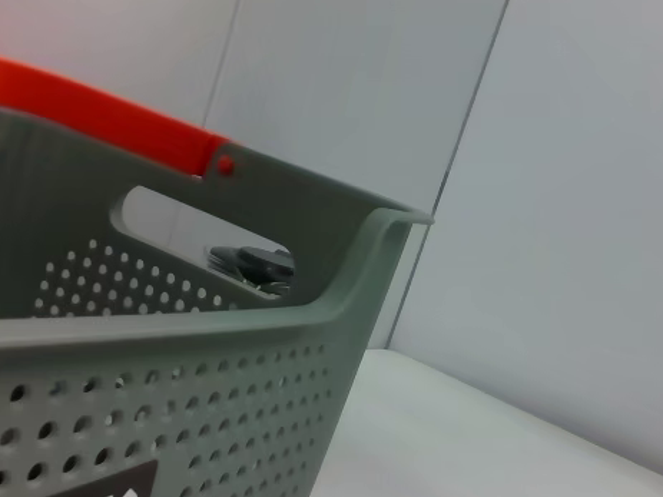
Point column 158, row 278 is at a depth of 44 centimetres.
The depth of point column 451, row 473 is 64 centimetres.
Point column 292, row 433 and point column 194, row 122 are 33 centimetres apart.
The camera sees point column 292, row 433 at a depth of 31 centimetres.
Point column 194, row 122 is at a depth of 60 centimetres.
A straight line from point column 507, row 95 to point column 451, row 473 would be 43 centimetres long.
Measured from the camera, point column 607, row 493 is 71 centimetres away.
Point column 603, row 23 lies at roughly 86 centimetres from the camera.
